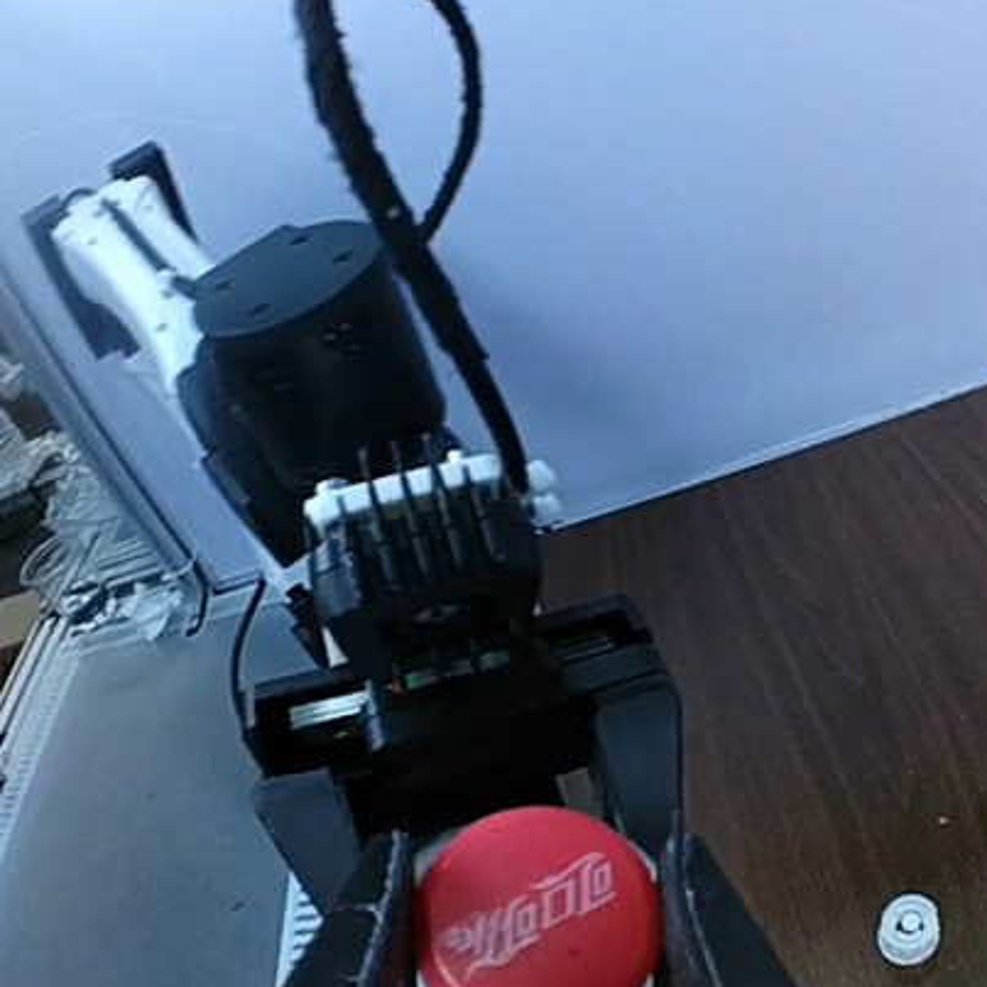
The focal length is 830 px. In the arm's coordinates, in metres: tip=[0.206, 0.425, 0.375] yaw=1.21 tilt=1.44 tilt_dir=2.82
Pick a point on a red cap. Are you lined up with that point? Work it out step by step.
Red cap: at (540, 919)
Where the gripper would land, going straight down: (534, 881)
Gap right in the image ~ 0.004 m
Gap up in the image ~ -0.009 m
Image right, in the arm's axes = (cos(yaw), sin(yaw)) = (cos(1.21), sin(1.21)) = (0.353, 0.936)
Image up, in the arm's axes = (-sin(yaw), cos(yaw)) = (-0.936, 0.353)
Move = gap right * image right + gap up * image up = 0.004 * (0.353, 0.936) + (-0.009) * (-0.936, 0.353) = (0.010, 0.001) m
Goal = tip + move = (0.206, 0.425) + (0.010, 0.001) = (0.216, 0.426) m
Length of the move = sqrt(0.010**2 + 0.001**2) = 0.010 m
Lined up (within 0.02 m)? 0.010 < 0.02, so yes
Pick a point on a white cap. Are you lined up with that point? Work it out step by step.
White cap: at (909, 924)
Where the gripper would land, going straight down: (534, 881)
Gap right in the image ~ 0.086 m
Gap up in the image ~ 0.108 m (as if seen from straight overhead; perspective puts the point's pixel below the landing spot)
Image right, in the arm's axes = (cos(yaw), sin(yaw)) = (cos(1.21), sin(1.21)) = (0.353, 0.936)
Image up, in the arm's axes = (-sin(yaw), cos(yaw)) = (-0.936, 0.353)
Move = gap right * image right + gap up * image up = 0.086 * (0.353, 0.936) + 0.108 * (-0.936, 0.353) = (-0.071, 0.119) m
Goal = tip + move = (0.206, 0.425) + (-0.071, 0.119) = (0.135, 0.544) m
Length of the move = sqrt((-0.071)**2 + 0.119**2) = 0.139 m
Lined up (within 0.02 m)? 0.139 >= 0.02, so no
